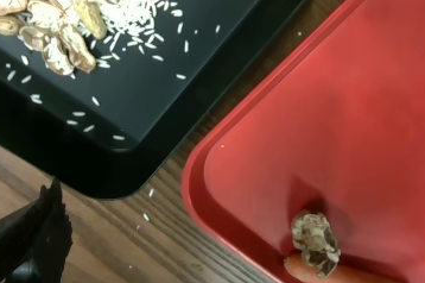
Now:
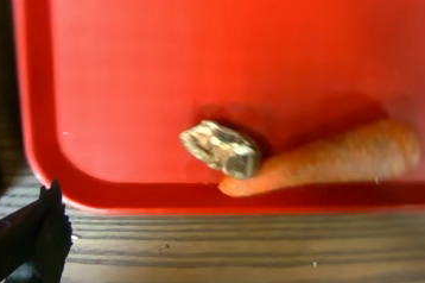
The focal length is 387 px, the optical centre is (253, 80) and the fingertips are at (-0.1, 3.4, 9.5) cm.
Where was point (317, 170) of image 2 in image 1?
out of view
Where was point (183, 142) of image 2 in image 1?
[300, 219]
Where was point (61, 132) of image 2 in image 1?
[219, 143]
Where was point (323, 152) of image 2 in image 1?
out of view
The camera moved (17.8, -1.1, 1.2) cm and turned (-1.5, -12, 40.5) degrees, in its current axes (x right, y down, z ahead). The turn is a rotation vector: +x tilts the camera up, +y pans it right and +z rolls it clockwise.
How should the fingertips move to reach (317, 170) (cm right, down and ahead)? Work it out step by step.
Match in image 1: out of view, so can't triangulate
Depth by eye ≈ 24.4 cm
Right of the camera = (x - centre x) * depth / focal length = (317 - 253) * 24.4 / 387 = 4.0 cm
Down from the camera = (y - centre y) * depth / focal length = (170 - 80) * 24.4 / 387 = 5.7 cm
From the fingertips = (right, down, depth) - fingertips = (4.0, 5.7, 24.4) - (-0.1, 3.4, 9.5) = (4.1, 2.3, 14.9) cm
Between the fingers? no
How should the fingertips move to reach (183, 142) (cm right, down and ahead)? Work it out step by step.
Match in image 1: (300, 219)
Lens distortion: small
Corrected for the turn = (300, 219) rotated by (1.5, 12, -40.5) degrees = (461, 122)
Disparity in x = 461 - 183 = 278 px
Pixels from centre = 461 - 253 = 208 px
Depth = (focal length * move right - pixels from centre * move ahead) / disparity = (387 * 17.8 - 208 * 1.2) / 278 = (6888.6 - 249.6) / 278 = 6639 / 278 = 23.9 cm
Right of the camera = (x - centre x) * depth / focal length = (183 - 253) * 23.9 / 387 = -4.3 cm
Down from the camera = (y - centre y) * depth / focal length = (142 - 80) * 23.9 / 387 = 3.8 cm
From the fingertips = (right, down, depth) - fingertips = (-4.3, 3.8, 23.9) - (-0.1, 3.4, 9.5) = (-4.2, 0.4, 14.4) cm
Between the fingers? no
